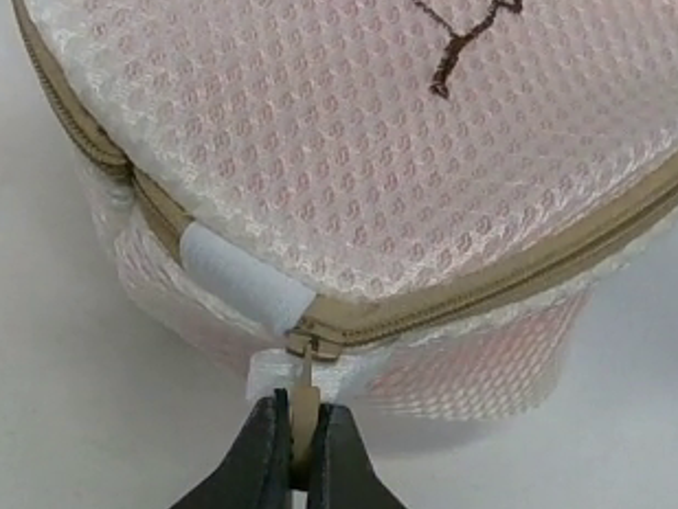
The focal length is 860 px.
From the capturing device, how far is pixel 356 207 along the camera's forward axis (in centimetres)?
15.0

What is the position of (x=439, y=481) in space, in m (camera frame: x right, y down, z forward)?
(0.038, 0.085, 0.317)

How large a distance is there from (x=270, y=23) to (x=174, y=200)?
0.124ft

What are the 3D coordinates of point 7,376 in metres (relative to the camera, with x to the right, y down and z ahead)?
(-0.095, 0.035, 0.245)

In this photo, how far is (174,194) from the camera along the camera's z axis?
0.475 ft

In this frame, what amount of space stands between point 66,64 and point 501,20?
0.085 meters

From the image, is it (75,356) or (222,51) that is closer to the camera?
(222,51)

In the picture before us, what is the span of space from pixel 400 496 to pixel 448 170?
7.11 inches

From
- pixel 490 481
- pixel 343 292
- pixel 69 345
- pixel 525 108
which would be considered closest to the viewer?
pixel 343 292

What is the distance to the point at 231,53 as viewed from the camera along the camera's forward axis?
154 mm

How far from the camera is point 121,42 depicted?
148 mm

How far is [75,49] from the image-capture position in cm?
14.5

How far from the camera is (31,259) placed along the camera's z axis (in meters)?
0.256

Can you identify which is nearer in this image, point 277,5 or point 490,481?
point 277,5

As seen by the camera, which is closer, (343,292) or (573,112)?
(343,292)

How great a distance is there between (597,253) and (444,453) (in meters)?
0.174

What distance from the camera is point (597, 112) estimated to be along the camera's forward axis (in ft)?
0.569

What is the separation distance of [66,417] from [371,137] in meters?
0.146

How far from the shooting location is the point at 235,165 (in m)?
0.146

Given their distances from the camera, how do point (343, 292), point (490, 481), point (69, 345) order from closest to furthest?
1. point (343, 292)
2. point (69, 345)
3. point (490, 481)

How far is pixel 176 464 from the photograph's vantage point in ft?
0.870

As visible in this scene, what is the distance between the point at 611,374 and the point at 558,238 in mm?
242

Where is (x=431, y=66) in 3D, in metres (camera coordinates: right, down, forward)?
(0.017, -0.035, 0.166)
